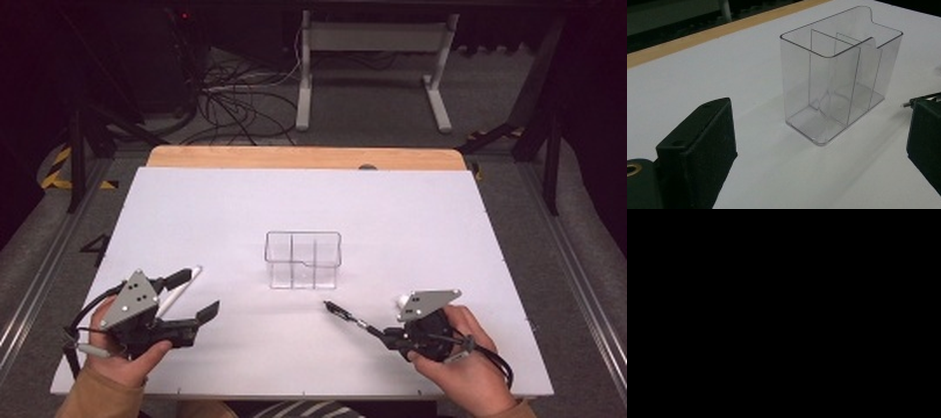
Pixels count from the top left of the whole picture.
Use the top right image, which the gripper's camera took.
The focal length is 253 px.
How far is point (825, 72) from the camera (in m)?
0.206
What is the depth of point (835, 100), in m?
0.235
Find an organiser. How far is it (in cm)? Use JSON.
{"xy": [839, 73], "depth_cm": 21.6}
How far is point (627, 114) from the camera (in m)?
0.307
